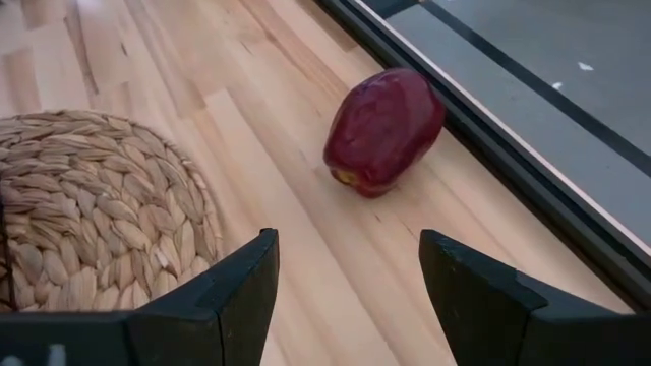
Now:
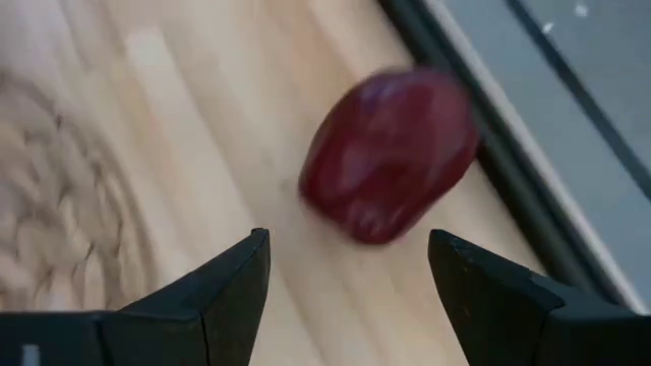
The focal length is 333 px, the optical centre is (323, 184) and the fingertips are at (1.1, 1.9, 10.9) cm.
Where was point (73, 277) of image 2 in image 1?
[174, 236]
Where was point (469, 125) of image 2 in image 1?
[433, 96]
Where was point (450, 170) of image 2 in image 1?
[426, 129]
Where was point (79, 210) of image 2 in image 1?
[178, 196]
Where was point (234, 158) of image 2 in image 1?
[279, 157]
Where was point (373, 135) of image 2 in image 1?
[367, 111]
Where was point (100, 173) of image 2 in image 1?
[190, 173]
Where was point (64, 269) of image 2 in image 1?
[168, 233]
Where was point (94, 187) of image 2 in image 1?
[187, 182]
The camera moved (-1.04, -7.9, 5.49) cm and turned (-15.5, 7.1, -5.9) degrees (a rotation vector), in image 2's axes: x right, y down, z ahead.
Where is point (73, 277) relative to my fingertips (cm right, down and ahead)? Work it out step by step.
Match in image 1: (174, 236)
Lens distortion: small
Without the rotation = (174, 236) rotated by (15.5, -7.1, 5.9) degrees = (121, 127)
Parallax in y = 127 − 277 = -150 px
Pixels from centre = 127 − 184 = -57 px
Depth = (focal length × move down − pixels from centre × move ahead) / parallax = (333 × (-7.9) − (-57) × 5.49) / (-150) = (-2630.7 − (-312.93)) / (-150) = -2317.77 / (-150) = 15.5 cm
Right of the camera ≈ -11.8 cm
Down from the camera ≈ 4.4 cm
From the fingertips = (right, down, depth) − fingertips = (-11.8, 4.4, 15.5) − (1.1, 1.9, 10.9) = (-12.9, 2.5, 4.6) cm
Would closing now pinch that exact spot? no
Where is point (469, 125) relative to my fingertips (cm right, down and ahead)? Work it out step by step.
Match in image 1: (433, 96)
Lens distortion: small
Without the rotation = (433, 96) rotated by (15.5, -7.1, 5.9) degrees = (412, 6)
Parallax in y = 6 − 125 = -119 px
Pixels from centre = 6 − 184 = -178 px
Depth = (focal length × move down − pixels from centre × move ahead) / parallax = (333 × (-7.9) − (-178) × 5.49) / (-119) = (-2630.7 − (-977.22)) / (-119) = -1653.48 / (-119) = 13.9 cm
Right of the camera = (x − centre x) × depth / focal length = (469 − 323) × 13.9 / 333 = 6.1 cm
Down from the camera = (y − centre y) × depth / focal length = (125 − 184) × 13.9 / 333 = -2.5 cm
From the fingertips = (right, down, depth) − fingertips = (6.1, -2.5, 13.9) − (1.1, 1.9, 10.9) = (5.0, -4.4, 3.0) cm
Would closing now pinch that exact spot? no
